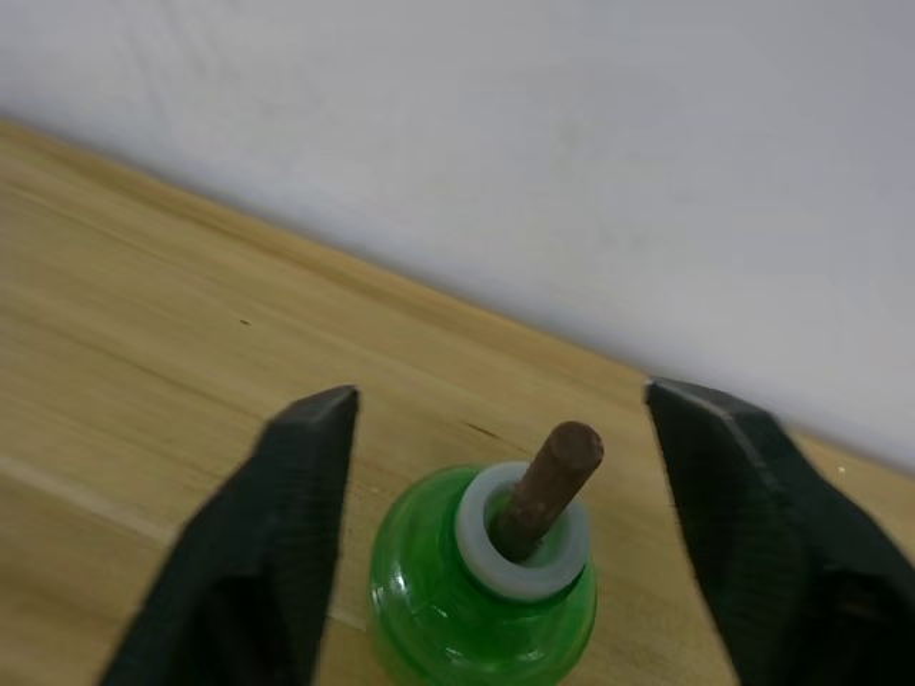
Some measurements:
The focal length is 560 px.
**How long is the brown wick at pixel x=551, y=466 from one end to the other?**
2.5 cm.

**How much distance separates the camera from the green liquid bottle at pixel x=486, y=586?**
Approximately 8.7 cm.

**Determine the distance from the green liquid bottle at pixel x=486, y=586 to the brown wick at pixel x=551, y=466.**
Best guess: 2.3 cm.

